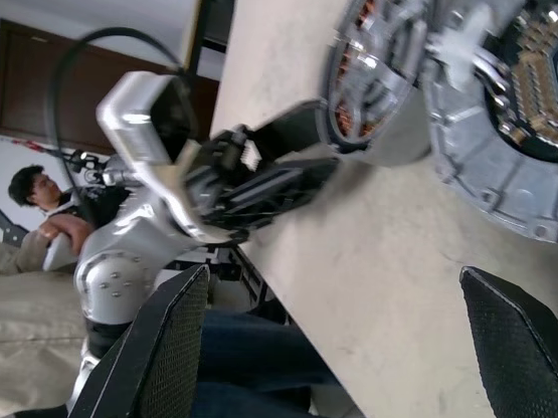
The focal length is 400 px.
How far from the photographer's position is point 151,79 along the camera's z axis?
224mm

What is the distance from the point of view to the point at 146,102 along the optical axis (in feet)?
0.695

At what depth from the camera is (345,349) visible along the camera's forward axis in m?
0.210

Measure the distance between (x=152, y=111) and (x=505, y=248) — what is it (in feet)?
0.583

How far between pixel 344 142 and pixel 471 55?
0.239ft

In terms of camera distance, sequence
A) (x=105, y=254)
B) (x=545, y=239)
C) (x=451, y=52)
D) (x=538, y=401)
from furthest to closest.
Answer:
(x=105, y=254) > (x=451, y=52) > (x=545, y=239) > (x=538, y=401)

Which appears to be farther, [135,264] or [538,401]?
[135,264]

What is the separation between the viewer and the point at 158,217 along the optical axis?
0.281 m

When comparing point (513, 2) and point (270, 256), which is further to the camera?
point (270, 256)

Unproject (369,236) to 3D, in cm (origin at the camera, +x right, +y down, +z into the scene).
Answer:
(4.7, 1.4, 20.6)

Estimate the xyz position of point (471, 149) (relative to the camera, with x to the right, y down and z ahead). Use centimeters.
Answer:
(5.8, -1.8, 11.9)

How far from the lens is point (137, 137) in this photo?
218 millimetres

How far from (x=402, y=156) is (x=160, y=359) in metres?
0.142

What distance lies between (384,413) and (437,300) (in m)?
0.060

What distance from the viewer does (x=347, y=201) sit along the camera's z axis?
0.759ft

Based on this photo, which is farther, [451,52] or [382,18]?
[382,18]

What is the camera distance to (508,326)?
7.8 cm

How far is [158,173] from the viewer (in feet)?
0.778

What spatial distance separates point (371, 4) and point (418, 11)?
0.123 feet

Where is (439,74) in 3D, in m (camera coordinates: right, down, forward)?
(0.053, -0.044, 0.130)

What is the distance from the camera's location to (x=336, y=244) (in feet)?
0.772

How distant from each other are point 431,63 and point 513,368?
0.325 ft

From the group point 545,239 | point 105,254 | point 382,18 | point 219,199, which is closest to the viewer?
point 545,239
